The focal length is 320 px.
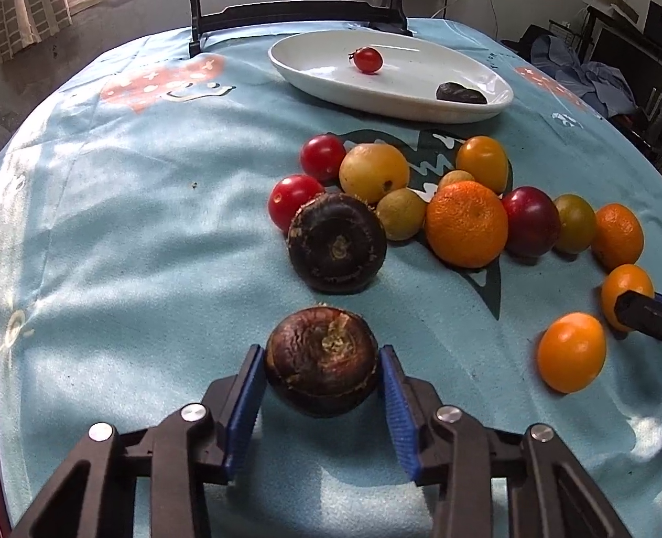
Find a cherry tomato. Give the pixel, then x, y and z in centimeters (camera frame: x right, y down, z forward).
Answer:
(367, 60), at (4.0, -21.9, 28.7)

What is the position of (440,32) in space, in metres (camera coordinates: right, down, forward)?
(0.234, -0.496, 0.514)

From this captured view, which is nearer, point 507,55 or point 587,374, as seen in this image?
point 587,374

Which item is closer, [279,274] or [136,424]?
[136,424]

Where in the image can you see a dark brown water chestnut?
(321, 359)

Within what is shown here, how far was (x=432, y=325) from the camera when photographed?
140 millimetres

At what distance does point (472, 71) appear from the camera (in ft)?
1.034

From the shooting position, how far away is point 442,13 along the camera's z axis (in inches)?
35.37

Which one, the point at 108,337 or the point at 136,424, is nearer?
the point at 136,424

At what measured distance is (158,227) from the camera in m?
0.164

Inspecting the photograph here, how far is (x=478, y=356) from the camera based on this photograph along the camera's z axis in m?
0.131

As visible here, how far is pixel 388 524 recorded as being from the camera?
0.274 feet

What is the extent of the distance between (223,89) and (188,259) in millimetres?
218

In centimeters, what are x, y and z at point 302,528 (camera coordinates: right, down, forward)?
(-0.9, 8.8, 8.3)

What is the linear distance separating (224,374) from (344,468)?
0.060 meters

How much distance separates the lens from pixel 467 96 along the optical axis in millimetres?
234

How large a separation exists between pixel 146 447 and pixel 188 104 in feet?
0.944

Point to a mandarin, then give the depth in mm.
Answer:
[467, 223], 142 mm

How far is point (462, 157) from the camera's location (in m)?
0.188

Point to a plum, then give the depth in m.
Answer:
(530,221), 0.146 m

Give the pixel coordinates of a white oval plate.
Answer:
(320, 77)

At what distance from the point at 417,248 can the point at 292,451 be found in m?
0.117

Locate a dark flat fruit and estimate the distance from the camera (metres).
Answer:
(460, 93), 0.236 metres
